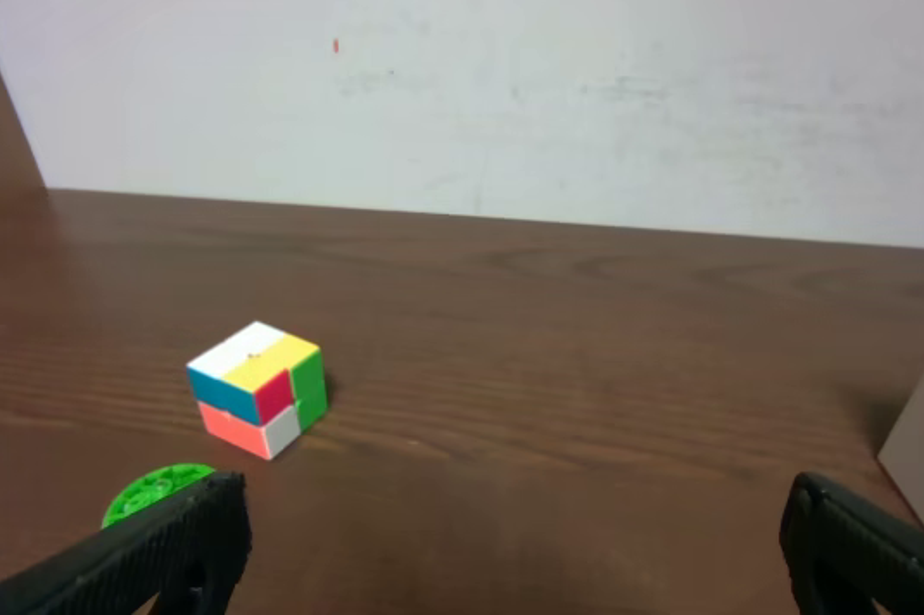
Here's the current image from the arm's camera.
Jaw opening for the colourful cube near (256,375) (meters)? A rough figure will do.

0.08 m

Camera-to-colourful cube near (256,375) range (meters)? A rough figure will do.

0.29 m

